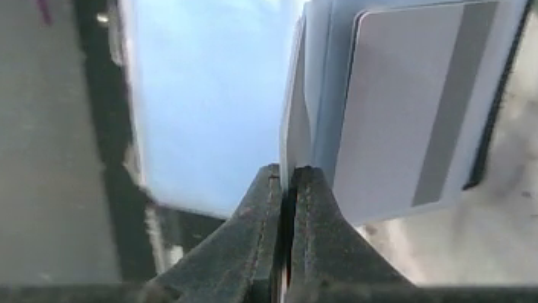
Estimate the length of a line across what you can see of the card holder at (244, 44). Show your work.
Physical size ~ 12.1 cm
Edge pixels: (126, 62), (498, 94)
Size in the image = sqrt((498 - 126)**2 + (94 - 62)**2) = 373 px
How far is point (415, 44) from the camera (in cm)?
17.6
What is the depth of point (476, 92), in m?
0.193
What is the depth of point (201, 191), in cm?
20.7
